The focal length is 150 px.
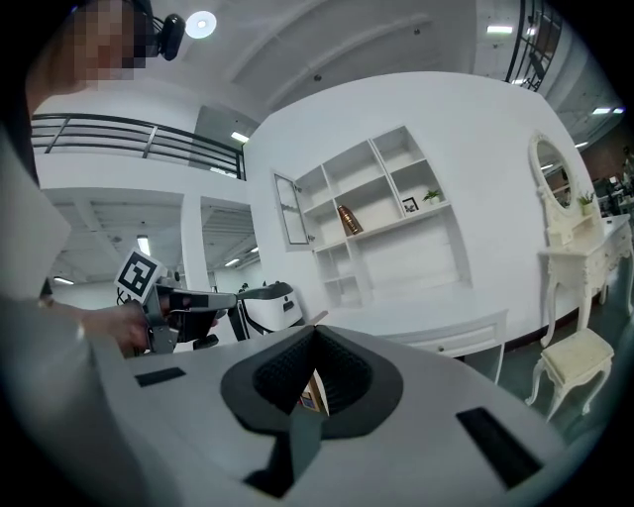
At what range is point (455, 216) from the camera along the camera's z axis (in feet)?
2.22

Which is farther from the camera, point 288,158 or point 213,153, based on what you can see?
point 213,153

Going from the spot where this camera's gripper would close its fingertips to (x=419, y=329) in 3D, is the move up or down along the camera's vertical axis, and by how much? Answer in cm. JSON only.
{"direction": "down", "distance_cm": 28.9}

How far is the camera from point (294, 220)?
3.552 feet

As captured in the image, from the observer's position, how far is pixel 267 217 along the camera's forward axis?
1929 millimetres

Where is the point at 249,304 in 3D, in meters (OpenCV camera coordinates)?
(-0.610, 0.471, 1.250)

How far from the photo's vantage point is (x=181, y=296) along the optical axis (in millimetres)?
168

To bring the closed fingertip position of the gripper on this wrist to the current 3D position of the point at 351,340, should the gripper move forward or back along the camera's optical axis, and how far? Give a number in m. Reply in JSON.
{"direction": "back", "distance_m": 0.022}

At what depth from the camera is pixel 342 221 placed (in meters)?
1.04

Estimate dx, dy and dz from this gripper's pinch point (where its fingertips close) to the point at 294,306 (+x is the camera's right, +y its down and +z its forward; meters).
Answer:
(-0.215, 0.494, 1.351)

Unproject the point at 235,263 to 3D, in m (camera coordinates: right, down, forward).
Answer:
(-3.303, 0.466, 5.646)

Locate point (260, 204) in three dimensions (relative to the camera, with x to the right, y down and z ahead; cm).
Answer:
(-81.4, -69.0, 202.7)

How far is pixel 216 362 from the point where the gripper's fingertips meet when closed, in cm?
6.7

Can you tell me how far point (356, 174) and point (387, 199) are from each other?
356mm

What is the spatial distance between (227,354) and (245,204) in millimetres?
2475

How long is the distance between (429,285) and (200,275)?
2167 millimetres

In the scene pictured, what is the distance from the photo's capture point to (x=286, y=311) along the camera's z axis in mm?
1334

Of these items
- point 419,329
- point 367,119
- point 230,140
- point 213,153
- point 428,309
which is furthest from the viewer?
point 230,140

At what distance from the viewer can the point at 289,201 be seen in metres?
1.10

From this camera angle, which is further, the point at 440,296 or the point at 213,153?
the point at 213,153

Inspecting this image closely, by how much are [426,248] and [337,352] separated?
1.21m

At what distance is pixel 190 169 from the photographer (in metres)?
1.49

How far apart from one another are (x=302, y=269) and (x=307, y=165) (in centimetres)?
114.0

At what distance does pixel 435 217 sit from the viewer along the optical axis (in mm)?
932

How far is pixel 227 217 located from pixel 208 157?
108.6 cm

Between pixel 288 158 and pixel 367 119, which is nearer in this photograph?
pixel 367 119

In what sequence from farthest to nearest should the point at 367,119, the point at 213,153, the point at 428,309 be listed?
the point at 213,153 > the point at 367,119 > the point at 428,309
